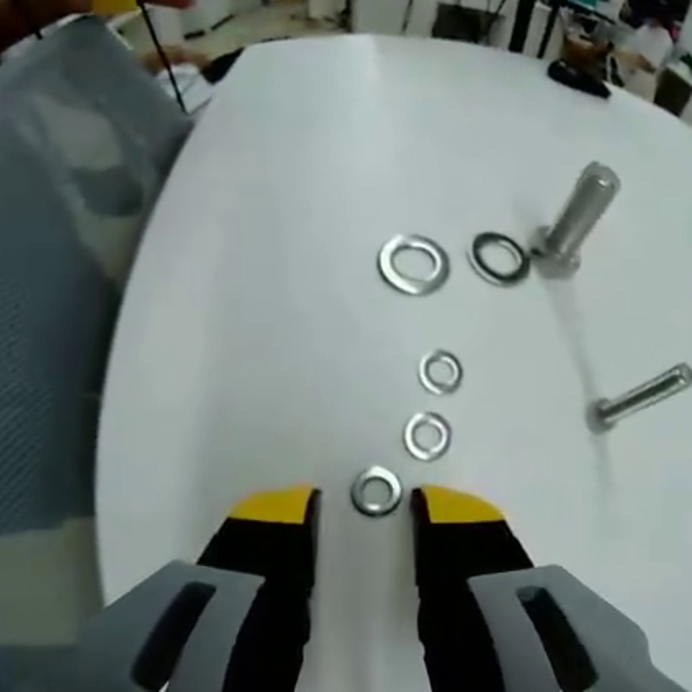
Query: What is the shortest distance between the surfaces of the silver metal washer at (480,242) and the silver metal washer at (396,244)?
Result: approximately 1.3 centimetres
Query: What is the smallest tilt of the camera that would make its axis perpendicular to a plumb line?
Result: approximately 66°
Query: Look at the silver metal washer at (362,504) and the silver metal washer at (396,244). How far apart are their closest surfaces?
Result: approximately 7.9 centimetres
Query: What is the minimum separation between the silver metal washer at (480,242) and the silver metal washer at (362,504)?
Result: approximately 10.3 centimetres
